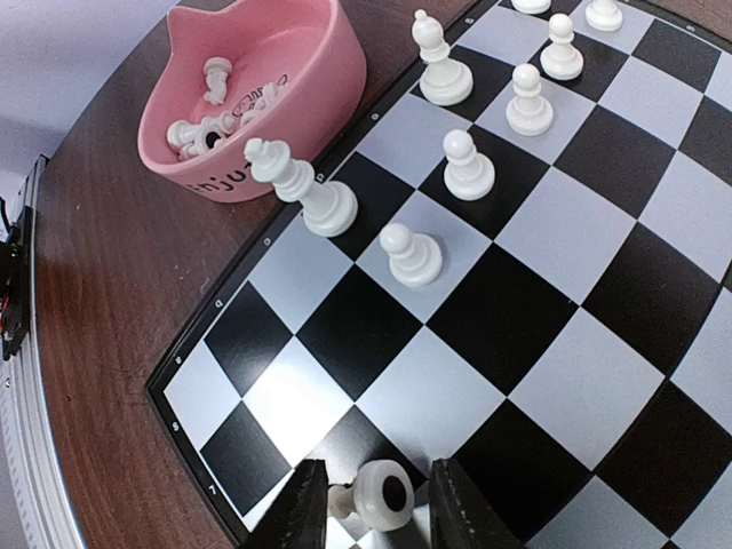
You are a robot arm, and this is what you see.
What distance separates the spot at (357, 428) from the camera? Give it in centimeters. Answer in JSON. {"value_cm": 10.9}
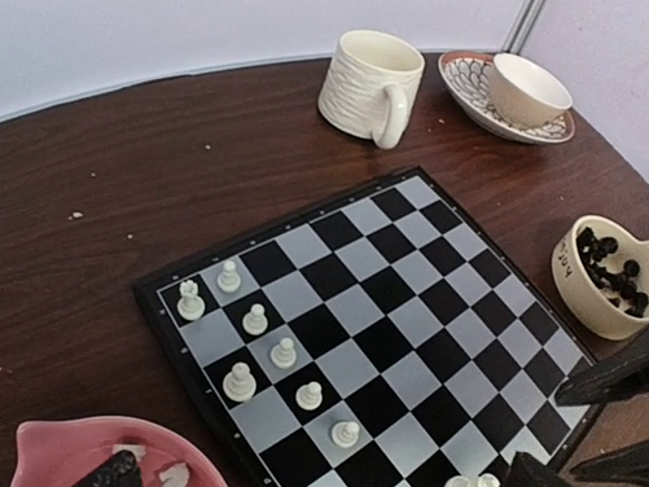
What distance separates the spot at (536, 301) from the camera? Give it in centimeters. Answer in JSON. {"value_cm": 33.9}
